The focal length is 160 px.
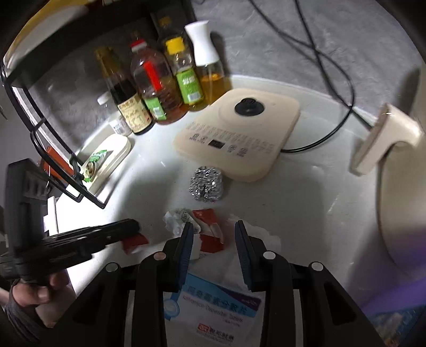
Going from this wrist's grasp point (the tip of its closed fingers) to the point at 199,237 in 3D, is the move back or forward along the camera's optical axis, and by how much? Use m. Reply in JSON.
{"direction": "forward", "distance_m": 0.049}

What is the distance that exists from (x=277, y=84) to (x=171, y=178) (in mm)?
292

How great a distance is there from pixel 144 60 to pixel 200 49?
0.118 m

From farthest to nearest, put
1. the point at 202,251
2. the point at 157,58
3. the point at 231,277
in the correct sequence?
the point at 157,58
the point at 202,251
the point at 231,277

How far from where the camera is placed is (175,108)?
0.345 meters

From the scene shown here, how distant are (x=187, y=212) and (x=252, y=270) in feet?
0.484

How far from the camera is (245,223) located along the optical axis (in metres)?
0.192

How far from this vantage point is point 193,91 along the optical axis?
32.7 centimetres

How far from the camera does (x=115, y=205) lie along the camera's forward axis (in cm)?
26.3

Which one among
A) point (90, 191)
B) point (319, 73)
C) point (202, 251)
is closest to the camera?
point (202, 251)

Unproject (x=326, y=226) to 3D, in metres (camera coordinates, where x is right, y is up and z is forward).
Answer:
(0.142, -0.054, 0.163)

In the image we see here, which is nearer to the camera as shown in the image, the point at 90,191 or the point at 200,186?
the point at 200,186

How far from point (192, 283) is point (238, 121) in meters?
0.250

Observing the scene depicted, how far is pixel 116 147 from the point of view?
34.4cm

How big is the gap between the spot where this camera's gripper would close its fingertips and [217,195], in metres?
0.079

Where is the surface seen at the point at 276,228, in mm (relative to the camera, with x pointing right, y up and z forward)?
(75, -55, 181)

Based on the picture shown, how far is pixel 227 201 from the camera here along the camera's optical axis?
21.8 cm

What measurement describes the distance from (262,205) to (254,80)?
289 millimetres

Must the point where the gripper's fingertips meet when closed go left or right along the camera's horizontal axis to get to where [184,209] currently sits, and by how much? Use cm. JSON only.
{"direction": "left", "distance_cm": 4.1}

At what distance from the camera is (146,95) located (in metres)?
0.303

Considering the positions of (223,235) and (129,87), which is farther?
(129,87)

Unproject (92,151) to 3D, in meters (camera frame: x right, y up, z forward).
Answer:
(-0.344, 0.089, 0.365)

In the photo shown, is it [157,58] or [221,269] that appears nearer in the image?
[221,269]

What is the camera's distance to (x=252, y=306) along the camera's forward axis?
0.115 metres

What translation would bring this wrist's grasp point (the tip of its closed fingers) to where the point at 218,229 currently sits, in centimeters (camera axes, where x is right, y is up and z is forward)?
(0.4, -1.8, 5.6)

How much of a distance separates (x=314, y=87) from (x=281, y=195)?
236 millimetres

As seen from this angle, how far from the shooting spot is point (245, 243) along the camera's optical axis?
93 millimetres
